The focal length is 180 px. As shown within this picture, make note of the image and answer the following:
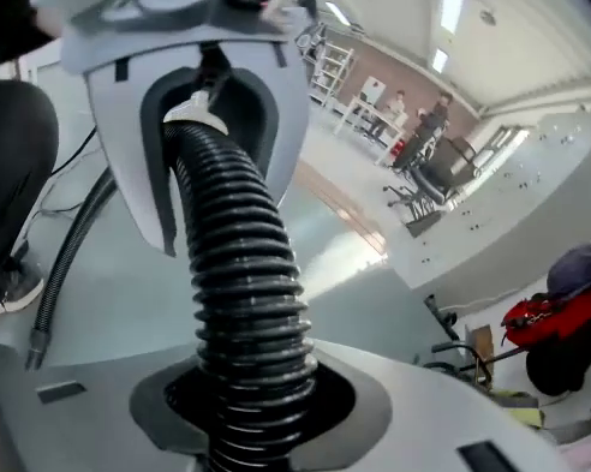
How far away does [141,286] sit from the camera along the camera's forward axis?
1.057 feet

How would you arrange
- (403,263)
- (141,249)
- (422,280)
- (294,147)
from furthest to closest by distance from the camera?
1. (403,263)
2. (422,280)
3. (141,249)
4. (294,147)

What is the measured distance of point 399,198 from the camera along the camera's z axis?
2.496 metres

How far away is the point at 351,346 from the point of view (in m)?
0.484

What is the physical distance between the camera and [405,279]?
1.375 m

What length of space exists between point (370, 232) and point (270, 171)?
1115 millimetres

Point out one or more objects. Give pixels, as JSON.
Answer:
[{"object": "hose", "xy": [244, 310]}, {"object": "red bag", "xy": [574, 305]}]

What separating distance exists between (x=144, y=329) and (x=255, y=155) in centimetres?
42.4

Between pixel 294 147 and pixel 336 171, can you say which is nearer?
pixel 294 147

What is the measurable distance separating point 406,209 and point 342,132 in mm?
2279

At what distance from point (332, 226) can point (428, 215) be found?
1667 millimetres

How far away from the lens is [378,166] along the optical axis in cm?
315.1

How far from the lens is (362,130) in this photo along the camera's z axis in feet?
14.976

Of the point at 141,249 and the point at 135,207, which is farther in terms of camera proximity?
the point at 141,249

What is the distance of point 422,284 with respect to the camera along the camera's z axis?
1.167 metres

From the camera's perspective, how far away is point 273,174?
0.111m

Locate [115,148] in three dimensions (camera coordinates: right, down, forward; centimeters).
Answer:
(-8.6, -4.7, 5.9)

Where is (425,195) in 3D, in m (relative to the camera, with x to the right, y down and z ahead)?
(1.504, -0.482, 1.915)
